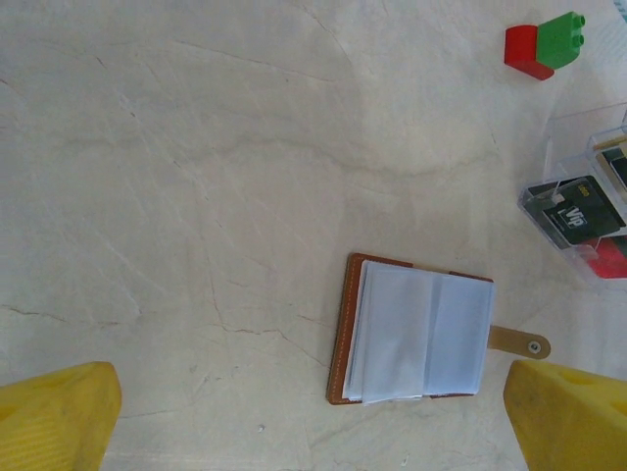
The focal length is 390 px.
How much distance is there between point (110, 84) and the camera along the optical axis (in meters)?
0.189

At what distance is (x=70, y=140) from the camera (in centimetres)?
18.1

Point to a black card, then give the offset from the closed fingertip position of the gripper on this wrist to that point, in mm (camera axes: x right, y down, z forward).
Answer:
[578,208], offset (252, -62, 263)

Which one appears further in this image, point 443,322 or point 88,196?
point 443,322

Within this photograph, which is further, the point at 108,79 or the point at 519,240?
the point at 519,240

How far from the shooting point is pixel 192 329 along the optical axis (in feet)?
0.700

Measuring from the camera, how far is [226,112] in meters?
0.219

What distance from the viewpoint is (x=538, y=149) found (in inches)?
15.01

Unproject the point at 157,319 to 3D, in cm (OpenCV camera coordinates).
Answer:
(-8.0, 4.4, 20.4)

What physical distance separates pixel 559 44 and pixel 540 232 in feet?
0.563

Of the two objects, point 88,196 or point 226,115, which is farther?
point 226,115

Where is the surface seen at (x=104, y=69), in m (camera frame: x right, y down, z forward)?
(-0.100, -0.082, 0.187)

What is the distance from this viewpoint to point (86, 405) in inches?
3.18

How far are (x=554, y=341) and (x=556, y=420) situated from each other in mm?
404

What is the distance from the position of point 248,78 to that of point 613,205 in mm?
344

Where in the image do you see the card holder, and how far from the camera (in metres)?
(416,334), 0.289 metres

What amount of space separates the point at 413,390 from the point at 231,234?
0.184 meters

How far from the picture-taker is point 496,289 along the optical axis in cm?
35.4

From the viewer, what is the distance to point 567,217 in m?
0.366
